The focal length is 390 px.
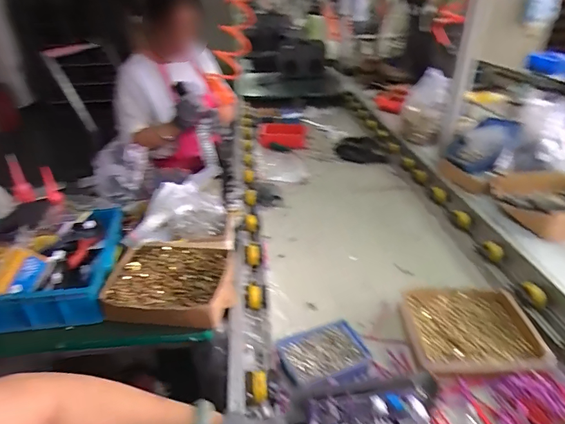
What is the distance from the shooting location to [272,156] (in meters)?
1.61

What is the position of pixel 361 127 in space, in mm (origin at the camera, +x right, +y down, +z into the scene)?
(386, -412, 1926)

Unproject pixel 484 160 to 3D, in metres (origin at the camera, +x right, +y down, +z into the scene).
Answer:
(0.567, -0.144, 1.121)

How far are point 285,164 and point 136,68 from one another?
0.63 m

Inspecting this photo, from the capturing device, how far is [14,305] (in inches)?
25.57

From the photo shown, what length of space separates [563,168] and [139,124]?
1.33 m

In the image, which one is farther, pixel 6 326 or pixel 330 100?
pixel 330 100

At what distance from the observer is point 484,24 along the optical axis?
1.11 metres

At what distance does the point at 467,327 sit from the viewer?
754 mm

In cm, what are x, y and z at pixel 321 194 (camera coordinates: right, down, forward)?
(12.9, -5.9, 129.4)

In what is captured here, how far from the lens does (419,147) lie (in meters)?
1.40

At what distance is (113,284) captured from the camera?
702 millimetres

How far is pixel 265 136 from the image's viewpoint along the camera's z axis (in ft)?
5.48

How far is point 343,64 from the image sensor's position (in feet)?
8.24

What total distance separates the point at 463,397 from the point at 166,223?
673 millimetres

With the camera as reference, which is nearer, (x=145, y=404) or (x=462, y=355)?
(x=145, y=404)

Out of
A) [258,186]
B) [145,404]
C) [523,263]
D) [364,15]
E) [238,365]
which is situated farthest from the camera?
[364,15]

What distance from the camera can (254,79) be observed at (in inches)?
100.35

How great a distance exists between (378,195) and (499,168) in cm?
33.5

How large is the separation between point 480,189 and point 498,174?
73 millimetres

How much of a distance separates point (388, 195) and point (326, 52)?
150.5cm

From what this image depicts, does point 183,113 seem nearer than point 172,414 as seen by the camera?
No

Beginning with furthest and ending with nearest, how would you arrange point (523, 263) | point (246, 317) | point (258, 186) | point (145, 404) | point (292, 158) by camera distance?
1. point (292, 158)
2. point (258, 186)
3. point (523, 263)
4. point (246, 317)
5. point (145, 404)
